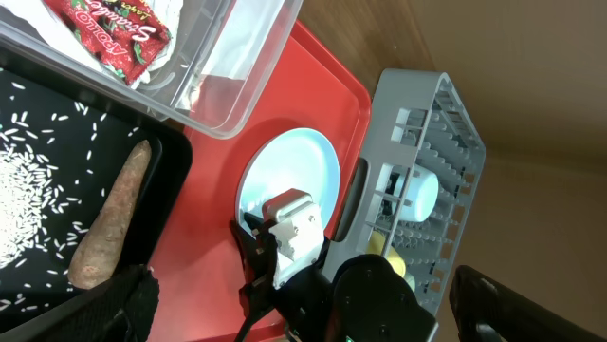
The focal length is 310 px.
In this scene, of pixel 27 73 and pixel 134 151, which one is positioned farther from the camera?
pixel 134 151

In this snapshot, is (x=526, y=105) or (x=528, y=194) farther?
(x=528, y=194)

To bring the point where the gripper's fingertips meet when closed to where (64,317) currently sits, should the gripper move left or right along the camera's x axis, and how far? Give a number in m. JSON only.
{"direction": "left", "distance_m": 0.048}

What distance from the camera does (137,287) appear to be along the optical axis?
0.09m

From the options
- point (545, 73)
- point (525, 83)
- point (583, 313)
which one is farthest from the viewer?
point (583, 313)

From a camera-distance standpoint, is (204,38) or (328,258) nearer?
(204,38)

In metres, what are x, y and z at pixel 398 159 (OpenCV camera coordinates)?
(0.151, -0.020, 0.491)

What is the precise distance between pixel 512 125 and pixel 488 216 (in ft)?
0.97

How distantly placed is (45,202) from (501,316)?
28.8 centimetres

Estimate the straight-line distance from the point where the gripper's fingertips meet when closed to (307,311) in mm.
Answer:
192

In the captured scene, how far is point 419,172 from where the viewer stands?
0.57m

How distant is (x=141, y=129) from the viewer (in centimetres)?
26.7

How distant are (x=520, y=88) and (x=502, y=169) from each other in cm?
38.9

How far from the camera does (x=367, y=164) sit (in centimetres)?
52.1

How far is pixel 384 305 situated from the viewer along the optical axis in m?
0.20

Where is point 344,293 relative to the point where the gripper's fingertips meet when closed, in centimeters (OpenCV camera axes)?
(2.8, 4.7, 11.0)

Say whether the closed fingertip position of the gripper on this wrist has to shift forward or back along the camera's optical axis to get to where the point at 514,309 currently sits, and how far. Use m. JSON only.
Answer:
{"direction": "back", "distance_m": 0.028}

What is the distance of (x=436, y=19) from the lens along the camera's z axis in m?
0.56

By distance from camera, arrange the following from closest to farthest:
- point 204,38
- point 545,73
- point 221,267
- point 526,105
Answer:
point 204,38, point 221,267, point 545,73, point 526,105

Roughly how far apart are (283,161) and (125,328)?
0.32 m

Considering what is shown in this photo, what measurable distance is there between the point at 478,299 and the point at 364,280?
0.14m

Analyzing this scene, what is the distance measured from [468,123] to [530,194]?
41.9 cm

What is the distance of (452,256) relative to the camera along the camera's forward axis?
2.686 feet

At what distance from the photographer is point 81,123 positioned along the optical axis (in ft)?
0.77

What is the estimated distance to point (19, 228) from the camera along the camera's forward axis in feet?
0.72

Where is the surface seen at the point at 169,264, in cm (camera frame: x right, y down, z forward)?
(-13.9, 9.5, 31.5)

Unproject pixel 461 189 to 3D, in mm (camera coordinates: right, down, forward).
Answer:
(427, 48, 831)
